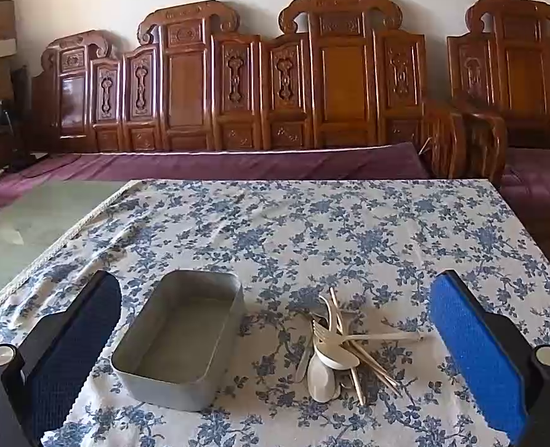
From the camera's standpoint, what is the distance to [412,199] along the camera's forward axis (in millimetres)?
821

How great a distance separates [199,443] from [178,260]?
38.1 centimetres

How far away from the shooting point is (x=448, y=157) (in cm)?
104.2

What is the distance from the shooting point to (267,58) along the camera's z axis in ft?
4.973

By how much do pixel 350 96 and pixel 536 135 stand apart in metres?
0.853

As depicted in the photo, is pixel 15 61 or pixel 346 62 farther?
pixel 15 61

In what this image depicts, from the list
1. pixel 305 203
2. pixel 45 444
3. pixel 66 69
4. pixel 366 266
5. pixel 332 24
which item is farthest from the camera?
pixel 66 69

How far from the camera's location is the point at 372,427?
0.361 metres

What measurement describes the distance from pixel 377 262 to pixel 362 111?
1.017 meters

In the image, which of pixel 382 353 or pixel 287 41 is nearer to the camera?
pixel 382 353

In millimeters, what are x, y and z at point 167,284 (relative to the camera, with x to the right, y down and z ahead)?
(-160, 95, 554)

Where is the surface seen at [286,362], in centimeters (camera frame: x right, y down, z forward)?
(1.5, 17.8, 46.2)

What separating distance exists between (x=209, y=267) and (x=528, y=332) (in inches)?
20.69

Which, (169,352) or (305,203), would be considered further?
(305,203)

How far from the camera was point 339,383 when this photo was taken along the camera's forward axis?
1.375 ft

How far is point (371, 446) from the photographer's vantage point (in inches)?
13.40

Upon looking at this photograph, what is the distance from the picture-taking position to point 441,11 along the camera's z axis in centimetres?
131.5

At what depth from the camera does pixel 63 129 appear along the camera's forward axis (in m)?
1.843

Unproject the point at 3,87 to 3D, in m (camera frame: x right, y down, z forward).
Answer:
(-1.603, -0.729, 1.699)

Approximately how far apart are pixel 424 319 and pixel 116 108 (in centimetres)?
174.9

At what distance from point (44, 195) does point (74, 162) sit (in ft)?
2.503

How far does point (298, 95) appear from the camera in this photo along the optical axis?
152.8cm

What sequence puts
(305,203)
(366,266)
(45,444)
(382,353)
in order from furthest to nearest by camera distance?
(305,203) → (366,266) → (382,353) → (45,444)
